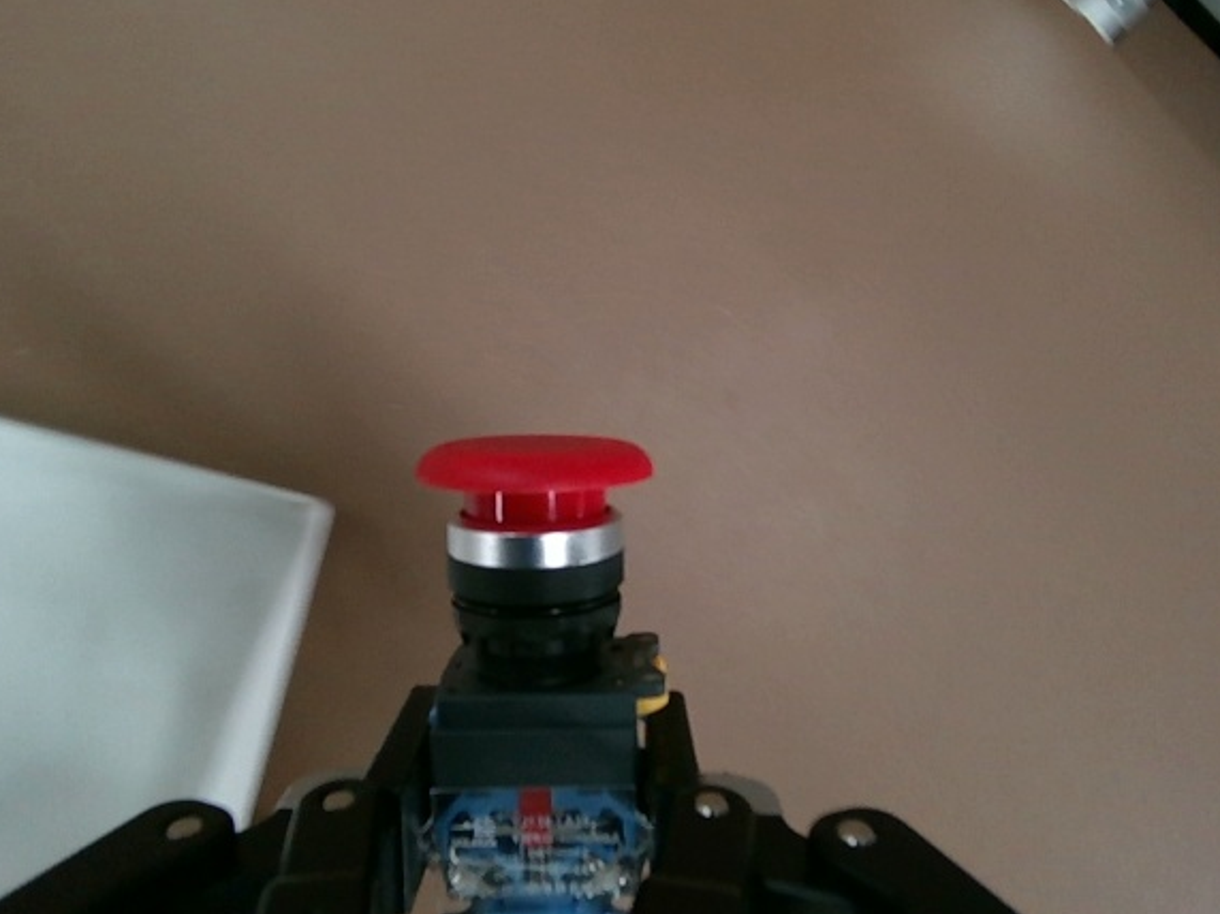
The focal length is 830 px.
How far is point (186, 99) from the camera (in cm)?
38.7
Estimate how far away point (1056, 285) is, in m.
0.415
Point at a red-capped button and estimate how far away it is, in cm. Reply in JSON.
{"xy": [545, 483], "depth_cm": 12.9}
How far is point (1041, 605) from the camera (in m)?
0.418
